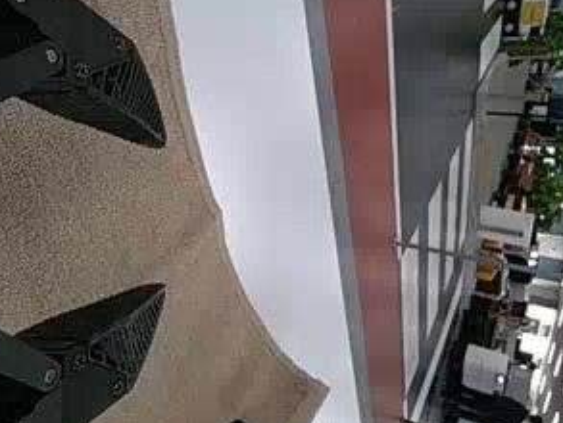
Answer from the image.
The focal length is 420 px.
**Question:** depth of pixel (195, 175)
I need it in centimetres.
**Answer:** Its depth is about 33.3 centimetres.

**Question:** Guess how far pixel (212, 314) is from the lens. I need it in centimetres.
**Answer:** Depth: 37.6 centimetres.

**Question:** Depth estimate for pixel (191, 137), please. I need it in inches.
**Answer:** I'd estimate 12.7 inches.

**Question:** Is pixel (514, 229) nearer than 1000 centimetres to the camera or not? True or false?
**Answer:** true

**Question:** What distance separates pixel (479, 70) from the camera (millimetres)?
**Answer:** About 5893 millimetres from the camera.

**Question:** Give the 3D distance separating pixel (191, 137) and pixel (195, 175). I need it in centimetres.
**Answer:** Around 3.0 centimetres.

